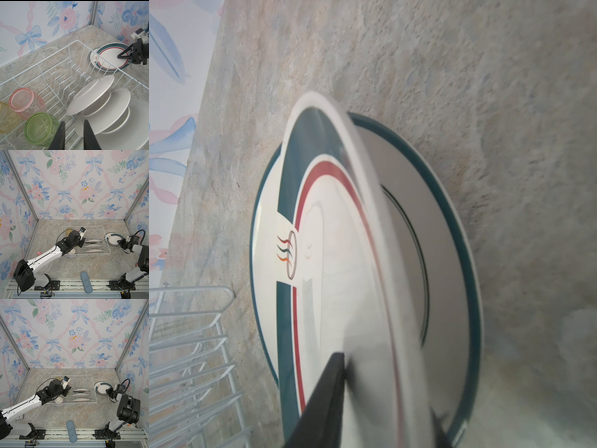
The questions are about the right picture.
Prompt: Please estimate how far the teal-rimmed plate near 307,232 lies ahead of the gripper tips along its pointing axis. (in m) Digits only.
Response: 0.055

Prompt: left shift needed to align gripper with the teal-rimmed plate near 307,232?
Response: yes

